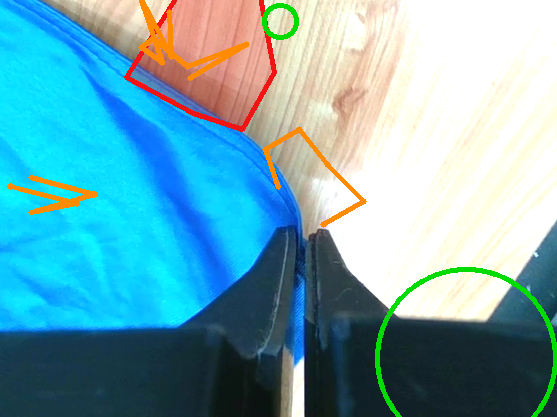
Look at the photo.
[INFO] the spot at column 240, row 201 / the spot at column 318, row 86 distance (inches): 2
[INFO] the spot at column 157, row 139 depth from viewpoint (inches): 6
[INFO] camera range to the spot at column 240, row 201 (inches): 7
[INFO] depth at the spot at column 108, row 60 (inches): 6
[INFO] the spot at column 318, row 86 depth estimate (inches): 6
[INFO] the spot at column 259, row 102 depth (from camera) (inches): 6
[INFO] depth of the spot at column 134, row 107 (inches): 6
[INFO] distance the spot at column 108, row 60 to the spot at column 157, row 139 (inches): 1
